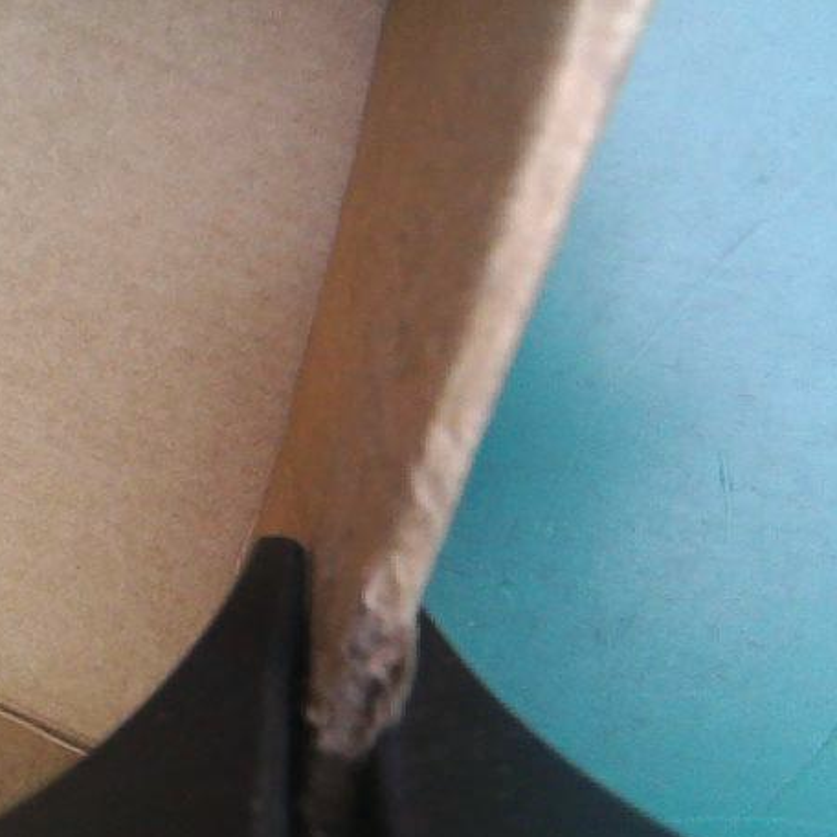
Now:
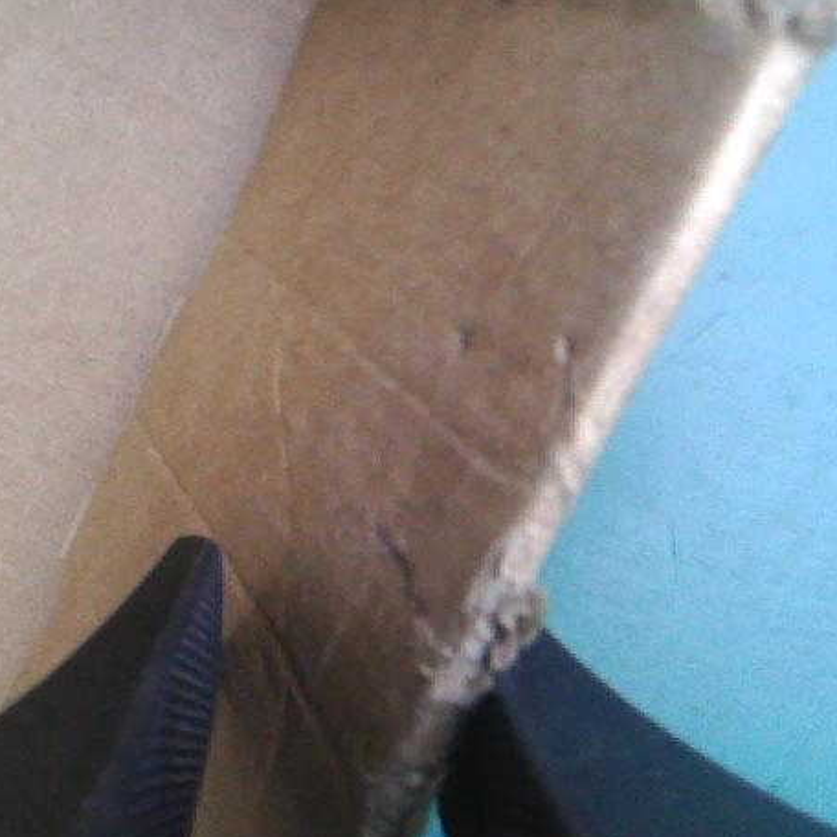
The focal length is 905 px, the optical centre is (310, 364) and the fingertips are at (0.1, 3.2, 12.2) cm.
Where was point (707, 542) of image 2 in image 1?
[758, 466]
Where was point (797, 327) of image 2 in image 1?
out of view
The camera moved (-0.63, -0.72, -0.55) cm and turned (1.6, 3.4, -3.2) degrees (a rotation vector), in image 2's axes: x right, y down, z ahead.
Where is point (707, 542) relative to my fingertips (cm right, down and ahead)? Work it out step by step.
Same point in image 1: (758, 466)
Lens distortion: small
Corrected for the turn = (758, 466) rotated by (-1.6, -3.4, 3.2) degrees = (688, 511)
Shift in y = 511 - 542 = -31 px
Pixels from centre = 511 - 364 = 147 px
Depth = (focal length · move down - pixels from centre · move ahead) / shift = (905 · (-0.72) - 147 · (-0.55)) / (-31) = (-651.6 - (-80.85)) / (-31) = -570.75 / (-31) = 18.4 cm
Right of the camera = (x - centre x) · depth / focal length = (707 - 310) · 18.4 / 905 = 8.1 cm
Down from the camera = (y - centre y) · depth / focal length = (542 - 364) · 18.4 / 905 = 3.6 cm
Offset = (right, down, depth) - fingertips = (8.1, 3.6, 18.4) - (0.1, 3.2, 12.2) = (8.0, 0.4, 6.2) cm
Is that point where the fingertips would close? no
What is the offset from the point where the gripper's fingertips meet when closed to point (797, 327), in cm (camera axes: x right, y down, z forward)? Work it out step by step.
Same point in image 1: out of view, so can't triangulate
Estimated depth ≈ 17.4 cm
Right of the camera = (x - centre x) · depth / focal length = (797 - 310) · 17.4 / 905 = 9.4 cm
Down from the camera = (y - centre y) · depth / focal length = (327 - 364) · 17.4 / 905 = -0.7 cm
Offset = (right, down, depth) - fingertips = (9.4, -0.7, 17.4) - (0.1, 3.2, 12.2) = (9.3, -3.9, 5.2) cm
Is that point where the fingertips would close? no
